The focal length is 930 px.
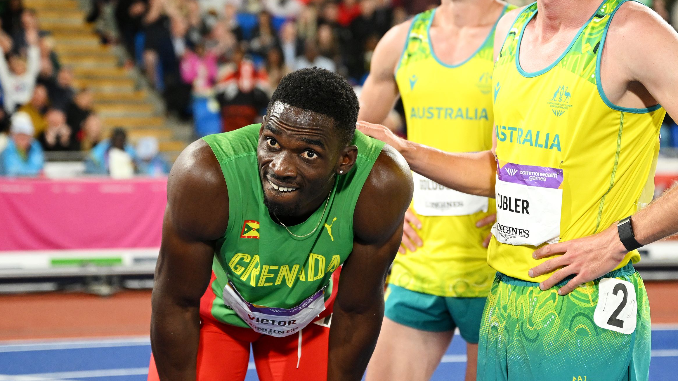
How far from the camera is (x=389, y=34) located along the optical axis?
4458 millimetres

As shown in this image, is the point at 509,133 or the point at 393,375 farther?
the point at 393,375

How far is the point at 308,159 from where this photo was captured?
276cm

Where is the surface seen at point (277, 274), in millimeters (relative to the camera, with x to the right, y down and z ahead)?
(-199, 273, 3072)

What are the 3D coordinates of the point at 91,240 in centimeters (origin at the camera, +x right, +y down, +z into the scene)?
(-276, 56, 1069)

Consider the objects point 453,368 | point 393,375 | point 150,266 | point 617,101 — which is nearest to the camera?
point 617,101

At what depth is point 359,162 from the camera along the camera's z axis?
300 centimetres

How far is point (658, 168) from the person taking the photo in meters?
12.2

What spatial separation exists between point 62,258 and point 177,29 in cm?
499

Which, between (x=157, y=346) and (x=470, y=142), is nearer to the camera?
(x=157, y=346)

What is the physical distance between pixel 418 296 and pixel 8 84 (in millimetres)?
10142

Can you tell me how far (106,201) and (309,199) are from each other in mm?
8262

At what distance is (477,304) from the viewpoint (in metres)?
4.00

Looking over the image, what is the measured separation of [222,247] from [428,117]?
149cm

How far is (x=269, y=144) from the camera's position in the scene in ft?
9.12

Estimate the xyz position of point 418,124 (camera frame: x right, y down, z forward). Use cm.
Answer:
(36, -30, 423)

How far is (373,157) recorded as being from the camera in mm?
3026

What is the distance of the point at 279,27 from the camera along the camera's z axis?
1532 cm

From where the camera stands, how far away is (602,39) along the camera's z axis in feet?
9.08

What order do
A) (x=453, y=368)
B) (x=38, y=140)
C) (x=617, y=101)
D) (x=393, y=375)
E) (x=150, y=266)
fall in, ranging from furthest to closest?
(x=38, y=140), (x=150, y=266), (x=453, y=368), (x=393, y=375), (x=617, y=101)

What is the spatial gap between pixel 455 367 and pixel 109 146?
579cm

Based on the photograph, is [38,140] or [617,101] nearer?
[617,101]

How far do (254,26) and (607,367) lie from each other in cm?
1268
